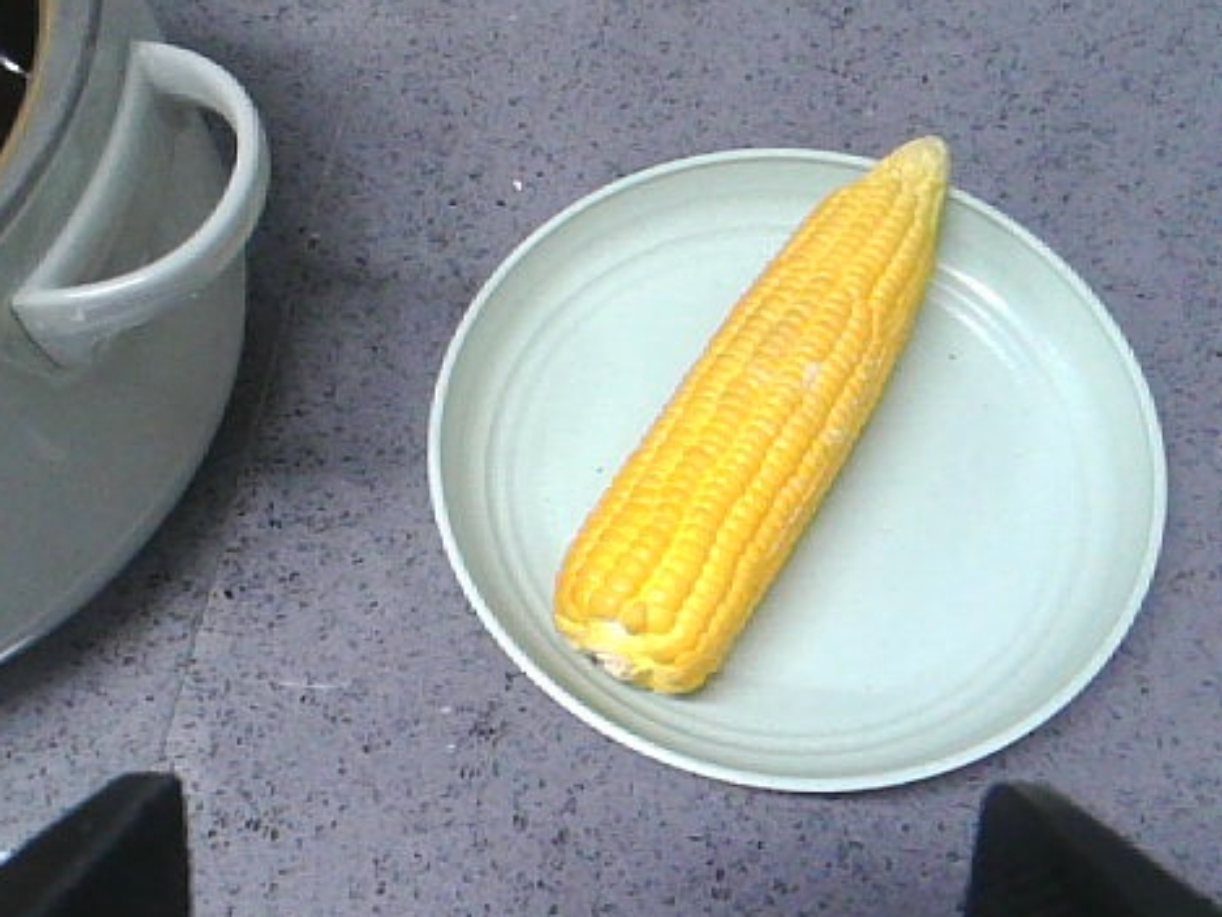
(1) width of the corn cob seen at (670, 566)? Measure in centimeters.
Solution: Around 4.5 centimeters, I'd say.
